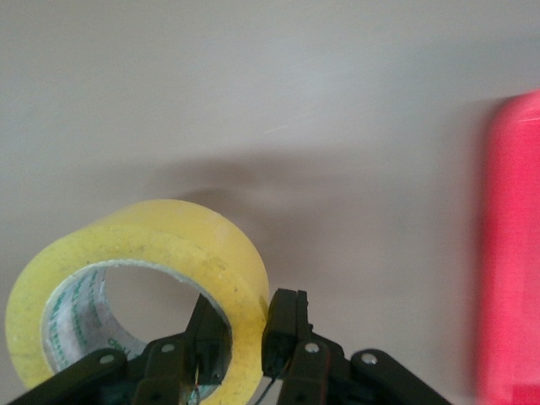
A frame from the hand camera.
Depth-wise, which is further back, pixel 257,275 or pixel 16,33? pixel 16,33
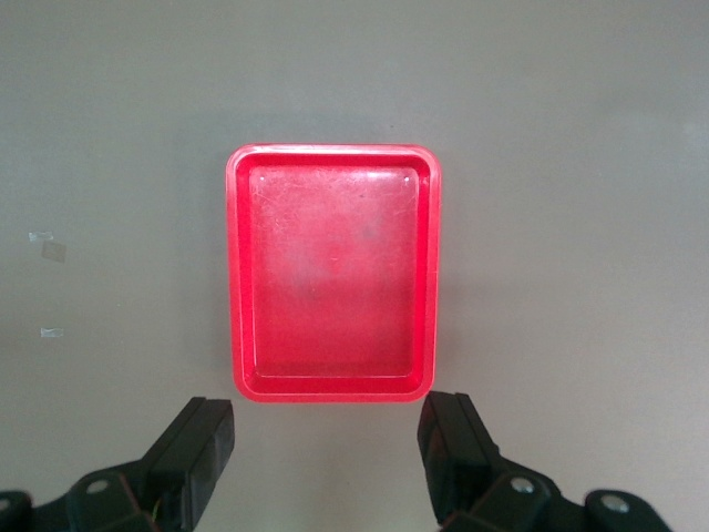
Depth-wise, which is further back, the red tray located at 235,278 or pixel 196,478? red tray located at 235,278
